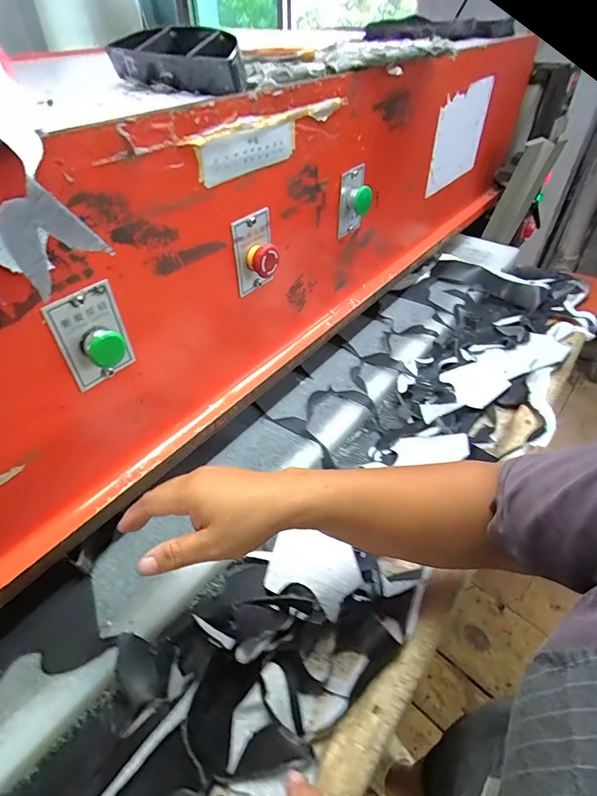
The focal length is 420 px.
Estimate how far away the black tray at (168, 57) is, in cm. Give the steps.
Edges: (107, 52), (243, 65)
Actual size ~ 13.9 cm
Apparent size = sqrt((243 - 107)**2 + (65 - 52)**2) = 137 px
Distance from the camera = focal length * actual size / apparent size = 420 * 13.9 / 137 = 42.6 cm
